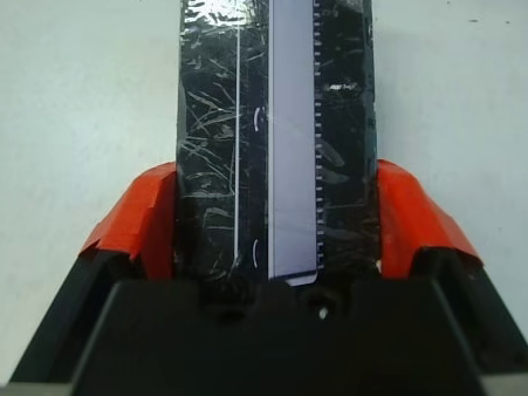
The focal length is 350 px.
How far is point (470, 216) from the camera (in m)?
0.136
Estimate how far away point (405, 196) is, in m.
0.097
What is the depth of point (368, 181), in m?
0.106
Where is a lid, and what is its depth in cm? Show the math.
Location: (275, 108)
Endpoints: (179, 119), (374, 112)
Span in pixels = √((374 - 179)² + (119 - 112)²) = 195 px
Actual span ≈ 6.1 cm
Depth = focal length · actual span / span in pixels = 350 · 6.1 / 195 = 10.9 cm
